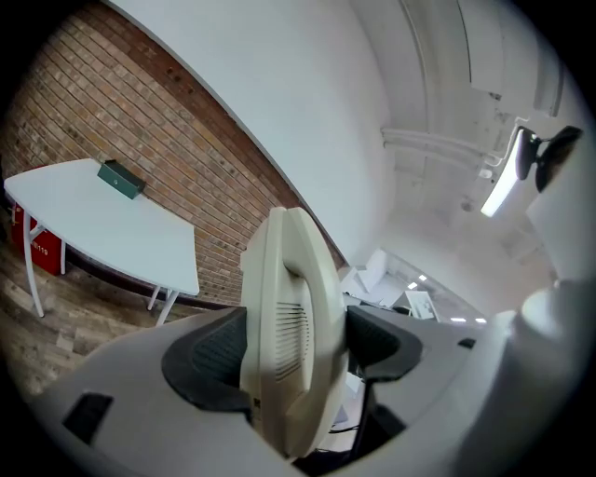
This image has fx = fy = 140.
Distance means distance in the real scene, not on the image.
**Question:** How far does the spot at <177, 156> sit from the spot at <321, 151>?
**Answer:** 1.015 metres

**Question:** In the actual world, the spot at <416, 211> is how far from the spot at <261, 111>?
**Answer:** 3.298 metres

**Question:** Say whether the spot at <416, 211> sits closer to the lens than the spot at <200, 137> does.
**Answer:** nope

